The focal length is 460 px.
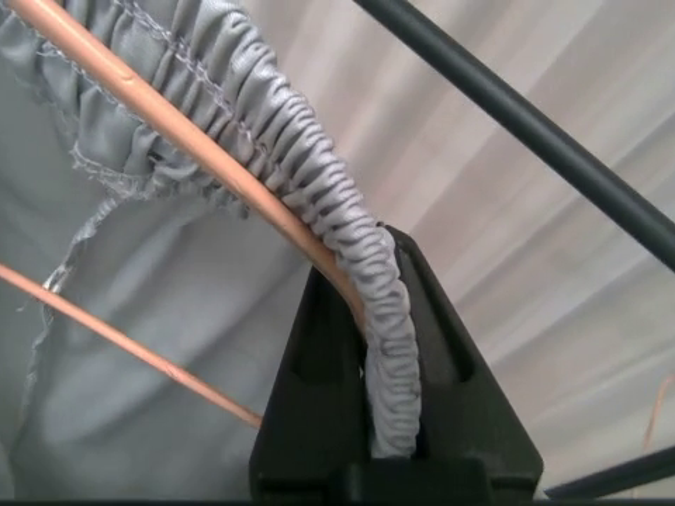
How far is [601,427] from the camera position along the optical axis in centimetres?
109.6

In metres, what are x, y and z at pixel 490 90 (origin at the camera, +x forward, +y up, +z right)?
(0.330, 0.118, 0.109)

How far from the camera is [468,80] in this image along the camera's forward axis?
0.33m

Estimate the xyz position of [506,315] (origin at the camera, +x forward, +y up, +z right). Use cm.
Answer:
(109.3, -14.8, 39.9)

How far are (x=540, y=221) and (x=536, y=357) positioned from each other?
1.181 feet

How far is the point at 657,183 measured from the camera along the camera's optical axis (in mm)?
825

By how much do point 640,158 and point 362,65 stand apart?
58.9 centimetres

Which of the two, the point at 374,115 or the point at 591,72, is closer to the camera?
the point at 591,72

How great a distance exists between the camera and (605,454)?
1.12 metres

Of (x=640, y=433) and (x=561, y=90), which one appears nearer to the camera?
(x=561, y=90)

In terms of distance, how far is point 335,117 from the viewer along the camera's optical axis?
1116mm

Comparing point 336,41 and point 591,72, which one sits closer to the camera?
point 591,72

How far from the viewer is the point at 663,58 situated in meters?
0.74

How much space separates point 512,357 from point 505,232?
337 mm

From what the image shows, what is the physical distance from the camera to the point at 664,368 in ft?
3.18

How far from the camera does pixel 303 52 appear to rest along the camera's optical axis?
3.585 ft

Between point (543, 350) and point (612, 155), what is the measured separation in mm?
486

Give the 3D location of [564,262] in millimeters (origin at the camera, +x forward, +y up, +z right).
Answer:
(972, -18, 477)

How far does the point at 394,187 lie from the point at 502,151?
271 millimetres

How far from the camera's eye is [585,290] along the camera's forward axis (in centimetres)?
97.5

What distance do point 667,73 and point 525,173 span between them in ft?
0.91
